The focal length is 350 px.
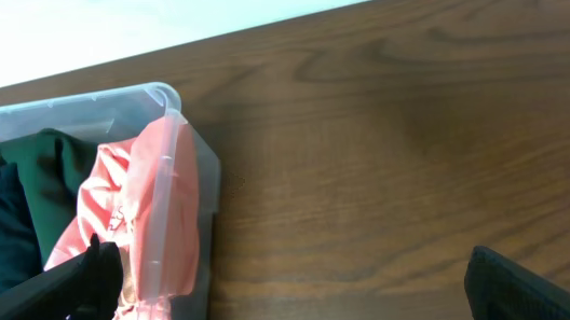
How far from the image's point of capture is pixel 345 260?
351 mm

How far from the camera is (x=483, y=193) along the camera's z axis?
0.336m

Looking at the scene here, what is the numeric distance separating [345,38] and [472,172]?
22.1cm

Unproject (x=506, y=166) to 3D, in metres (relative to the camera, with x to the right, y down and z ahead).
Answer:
(0.219, 0.006, 0.338)

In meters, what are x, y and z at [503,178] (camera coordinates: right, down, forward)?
(0.214, 0.018, 0.336)

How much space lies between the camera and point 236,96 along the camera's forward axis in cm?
45.1

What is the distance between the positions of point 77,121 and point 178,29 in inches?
7.92

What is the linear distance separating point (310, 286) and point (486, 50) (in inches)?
12.66

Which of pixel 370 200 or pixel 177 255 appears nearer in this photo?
pixel 177 255

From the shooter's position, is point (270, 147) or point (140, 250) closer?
point (140, 250)

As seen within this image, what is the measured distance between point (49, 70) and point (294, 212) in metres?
0.456

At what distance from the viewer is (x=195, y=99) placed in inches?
18.38

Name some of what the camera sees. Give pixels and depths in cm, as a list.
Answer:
- pink garment (113, 200): 31.6 cm

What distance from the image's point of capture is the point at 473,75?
37.6cm

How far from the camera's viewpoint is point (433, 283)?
1.063 ft

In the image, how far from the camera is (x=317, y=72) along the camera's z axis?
43.0cm

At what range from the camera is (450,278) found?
321 mm

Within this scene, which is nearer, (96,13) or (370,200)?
(370,200)
